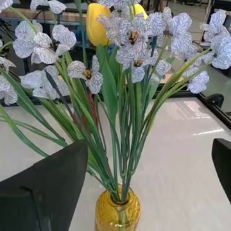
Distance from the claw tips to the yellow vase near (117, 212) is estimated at 7.2 inches.
